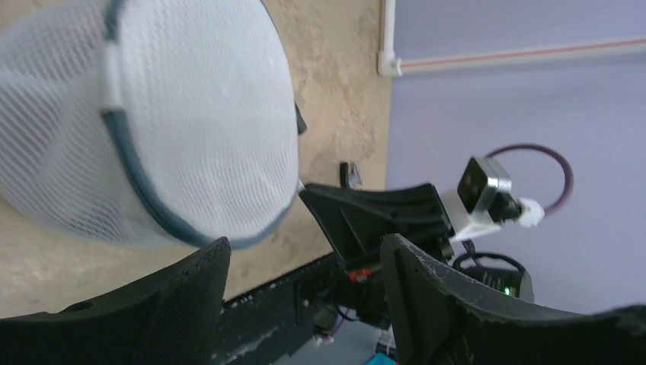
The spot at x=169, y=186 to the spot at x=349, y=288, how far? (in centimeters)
41.3cm.
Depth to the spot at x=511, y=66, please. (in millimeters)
651mm.
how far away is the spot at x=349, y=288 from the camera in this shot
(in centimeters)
51.7cm.
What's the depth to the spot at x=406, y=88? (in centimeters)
76.1cm.
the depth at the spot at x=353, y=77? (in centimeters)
58.0cm.
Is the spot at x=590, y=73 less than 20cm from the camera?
No.
